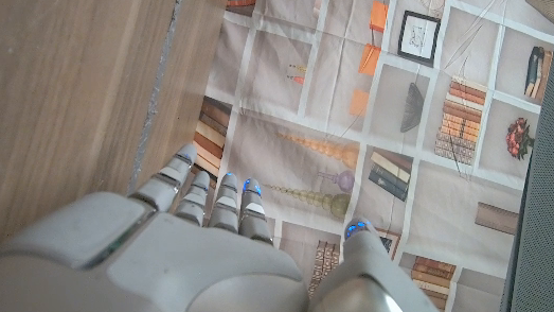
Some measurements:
Which is the more faraway one, the spot at (178,105) or the spot at (361,183)?
the spot at (361,183)
Tell me the distance from the viewpoint to the spot at (423,31).
24.4 inches
The spot at (199,44) is how far from the camera?
15.4 inches
What's the range from the camera to the spot at (308,50)?
22.5 inches
what depth is the spot at (155,66) at
9.5 inches
